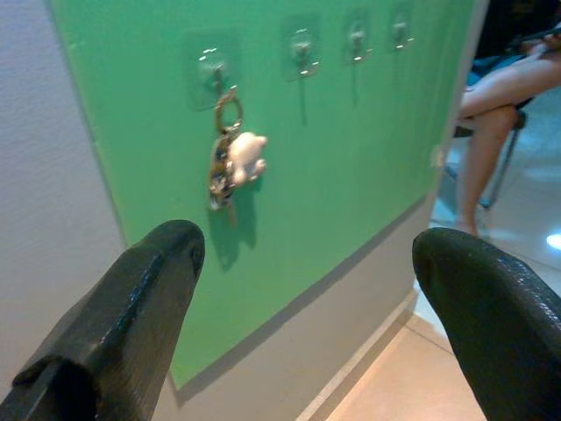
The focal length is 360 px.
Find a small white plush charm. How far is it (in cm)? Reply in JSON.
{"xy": [244, 151], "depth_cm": 28.2}
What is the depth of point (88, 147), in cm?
22.1
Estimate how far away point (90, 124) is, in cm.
21.7
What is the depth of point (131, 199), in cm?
25.2
